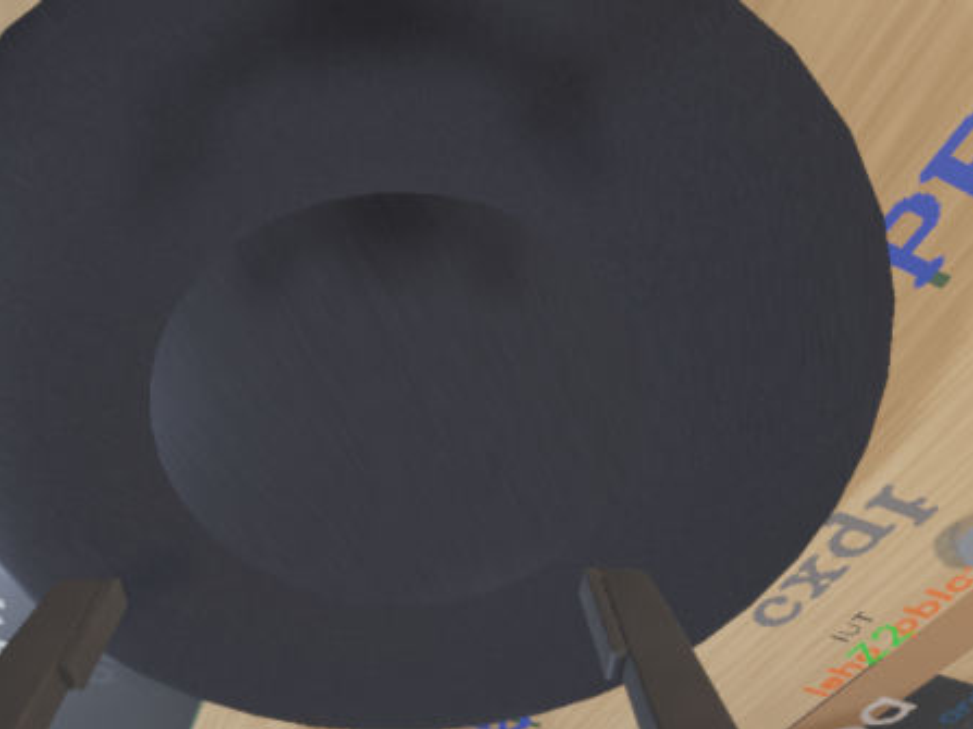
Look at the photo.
Operator: How far ahead, along the approach direction, is the plate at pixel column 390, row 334 from the gripper fingers? Give it in cm.
Robot: 6.1 centimetres
Operator: I need to point straight at the plate. How much left/right, how much up/down? Give it in cm.
Robot: Right by 0.5 centimetres / up by 1.5 centimetres
Operator: how far till the fingertips are even with the spot at pixel column 416, row 316
Give it in cm.
Robot: 6.1 centimetres
Operator: Robot hand: nearer to the spot at pixel column 826, row 680 or to the spot at pixel column 902, row 183?
Robot: The spot at pixel column 902, row 183
Operator: Give me the side offset to the spot at pixel column 416, row 316, measured from the fingertips. Give it in cm.
Robot: Right by 1.1 centimetres
